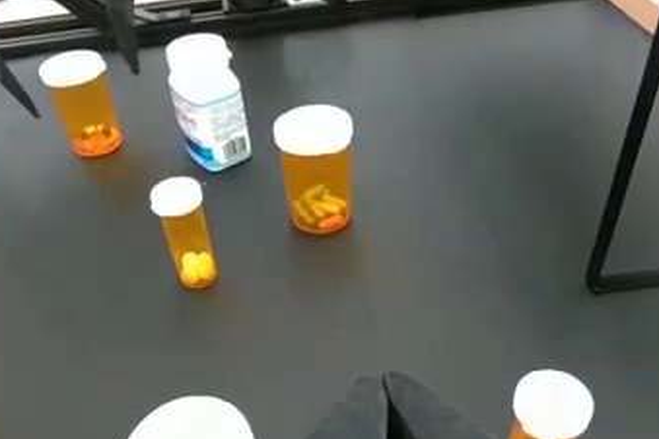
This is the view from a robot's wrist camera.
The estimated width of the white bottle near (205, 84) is 4.5 centimetres.
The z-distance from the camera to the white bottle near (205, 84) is 41.4 centimetres.
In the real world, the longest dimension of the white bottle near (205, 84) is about 9.0 centimetres.
